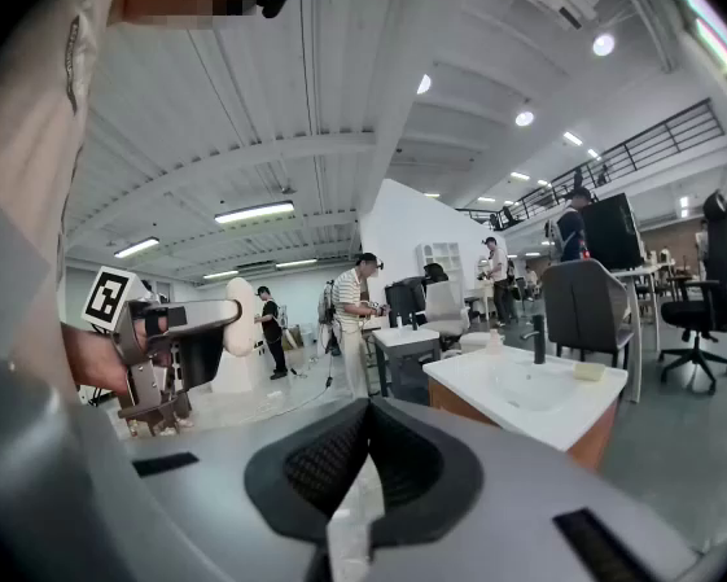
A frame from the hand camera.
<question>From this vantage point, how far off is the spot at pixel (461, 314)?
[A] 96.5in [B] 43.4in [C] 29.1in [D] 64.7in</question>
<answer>[D] 64.7in</answer>
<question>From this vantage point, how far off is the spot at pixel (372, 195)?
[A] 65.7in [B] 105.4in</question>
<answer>[B] 105.4in</answer>
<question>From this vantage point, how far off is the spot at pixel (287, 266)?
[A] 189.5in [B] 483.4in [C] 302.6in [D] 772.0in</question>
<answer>[A] 189.5in</answer>
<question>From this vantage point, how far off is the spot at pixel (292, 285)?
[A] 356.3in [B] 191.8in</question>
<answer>[B] 191.8in</answer>
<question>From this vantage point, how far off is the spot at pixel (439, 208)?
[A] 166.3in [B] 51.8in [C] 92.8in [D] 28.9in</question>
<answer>[A] 166.3in</answer>
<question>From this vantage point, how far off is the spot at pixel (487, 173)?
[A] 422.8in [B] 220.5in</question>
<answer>[B] 220.5in</answer>
